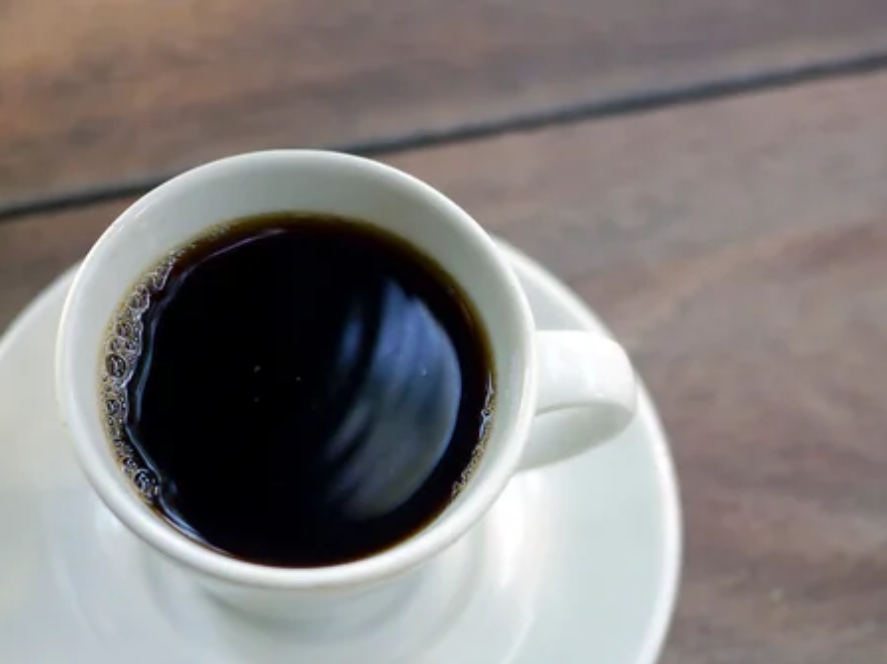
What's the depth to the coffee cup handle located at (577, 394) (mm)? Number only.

332

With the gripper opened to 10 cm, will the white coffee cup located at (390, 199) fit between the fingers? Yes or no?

Yes

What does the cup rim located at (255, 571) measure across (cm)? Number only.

8.1

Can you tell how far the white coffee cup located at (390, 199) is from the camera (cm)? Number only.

35.0

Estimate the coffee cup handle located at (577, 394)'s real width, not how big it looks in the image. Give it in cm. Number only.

1.8

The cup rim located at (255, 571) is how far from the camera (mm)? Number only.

315

